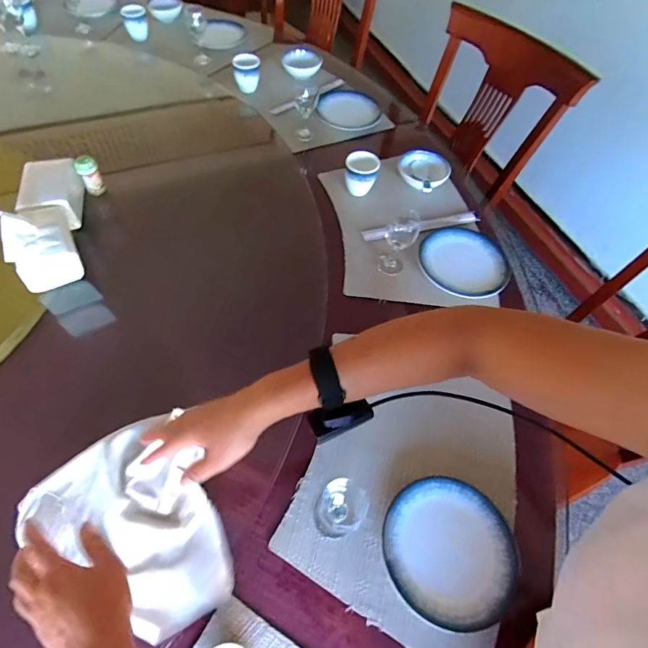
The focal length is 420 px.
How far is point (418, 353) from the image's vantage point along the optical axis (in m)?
0.40

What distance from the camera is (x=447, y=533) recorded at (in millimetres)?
590

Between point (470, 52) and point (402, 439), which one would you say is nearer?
point (402, 439)

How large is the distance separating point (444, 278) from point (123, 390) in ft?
2.19

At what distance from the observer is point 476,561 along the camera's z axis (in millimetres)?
576

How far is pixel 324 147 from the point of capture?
1.04 meters

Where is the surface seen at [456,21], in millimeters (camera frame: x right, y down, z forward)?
(348, -801, 1098)

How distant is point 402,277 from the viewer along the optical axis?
32.27 inches

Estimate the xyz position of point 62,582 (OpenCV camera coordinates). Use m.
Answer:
(-0.241, 0.237, 0.375)

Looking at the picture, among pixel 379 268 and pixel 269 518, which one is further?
pixel 379 268

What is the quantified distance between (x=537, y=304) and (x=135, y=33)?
1808 mm

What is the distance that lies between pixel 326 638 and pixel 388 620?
81mm

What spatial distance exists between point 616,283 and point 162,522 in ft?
3.51

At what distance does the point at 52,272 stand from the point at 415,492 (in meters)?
0.68

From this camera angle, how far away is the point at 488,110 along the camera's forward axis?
122.9cm

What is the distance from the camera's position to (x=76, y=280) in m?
0.71

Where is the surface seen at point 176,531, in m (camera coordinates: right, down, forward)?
(-0.188, 0.262, 0.524)

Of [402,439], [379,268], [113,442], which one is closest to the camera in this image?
[113,442]

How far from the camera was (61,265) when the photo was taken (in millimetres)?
678

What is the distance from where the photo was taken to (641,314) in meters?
1.71

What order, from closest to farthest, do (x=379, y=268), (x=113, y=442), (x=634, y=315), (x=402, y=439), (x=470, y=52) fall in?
(x=113, y=442), (x=402, y=439), (x=379, y=268), (x=470, y=52), (x=634, y=315)

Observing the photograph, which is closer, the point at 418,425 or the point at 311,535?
the point at 311,535

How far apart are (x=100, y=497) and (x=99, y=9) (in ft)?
4.89
